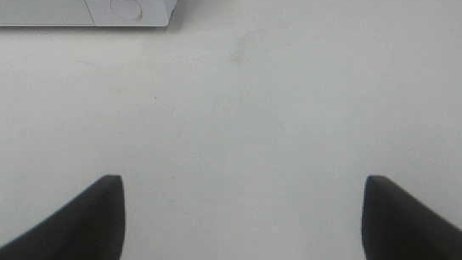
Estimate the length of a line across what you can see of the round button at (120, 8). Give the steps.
Physical size ≈ 3.7 cm
Endpoints: (110, 8), (141, 8)
Size in the image = 141 − 110 = 31 px
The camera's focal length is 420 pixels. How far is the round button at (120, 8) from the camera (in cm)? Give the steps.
Distance = focal length × physical size ÷ size in the image = 420 × 3.7 ÷ 31 = 50.1 cm
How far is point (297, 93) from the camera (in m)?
0.467
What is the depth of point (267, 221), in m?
0.371
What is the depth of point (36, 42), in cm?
54.0
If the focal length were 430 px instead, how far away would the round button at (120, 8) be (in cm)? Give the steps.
Distance = focal length × physical size ÷ size in the image = 430 × 3.7 ÷ 31 = 51.3 cm
